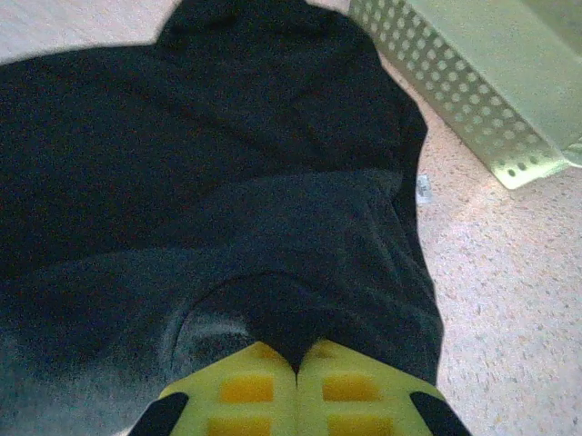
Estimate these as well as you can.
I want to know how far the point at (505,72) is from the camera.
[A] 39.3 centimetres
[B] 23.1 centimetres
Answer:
A
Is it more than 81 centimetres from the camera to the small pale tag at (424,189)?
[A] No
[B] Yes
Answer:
A
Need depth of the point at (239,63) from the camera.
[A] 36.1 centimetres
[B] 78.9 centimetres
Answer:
A
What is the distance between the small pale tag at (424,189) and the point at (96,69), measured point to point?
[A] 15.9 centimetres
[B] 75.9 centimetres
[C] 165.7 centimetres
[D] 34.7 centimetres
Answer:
D
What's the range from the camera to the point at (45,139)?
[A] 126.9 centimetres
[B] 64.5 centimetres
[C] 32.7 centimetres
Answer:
C
